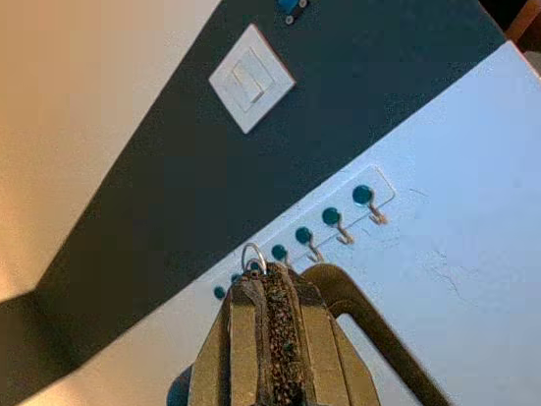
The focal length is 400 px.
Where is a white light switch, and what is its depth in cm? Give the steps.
Pixel: (251, 78)
Edges: (222, 105), (274, 53)
Size in pixels = √((274 − 222)² + (105 − 53)²) = 74 px
Physical size ≈ 7.5 cm
Distance = focal length × physical size / size in pixels = 400 × 7.5 / 74 = 40.5 cm
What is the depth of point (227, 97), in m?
0.42
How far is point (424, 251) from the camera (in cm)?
35.1
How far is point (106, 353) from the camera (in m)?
0.73
